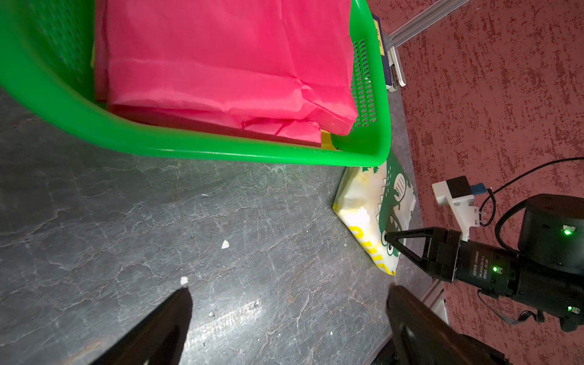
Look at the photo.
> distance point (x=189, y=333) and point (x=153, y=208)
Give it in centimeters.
Just about 11.5 centimeters.
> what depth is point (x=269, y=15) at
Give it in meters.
Point (x=269, y=15) sits about 0.195 meters away.
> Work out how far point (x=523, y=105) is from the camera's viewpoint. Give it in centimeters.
49.5 centimeters.
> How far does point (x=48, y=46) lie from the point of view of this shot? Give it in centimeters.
It's about 11.9 centimeters away.
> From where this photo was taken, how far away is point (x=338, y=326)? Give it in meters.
0.323 meters, roughly.
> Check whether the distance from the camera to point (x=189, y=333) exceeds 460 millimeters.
No
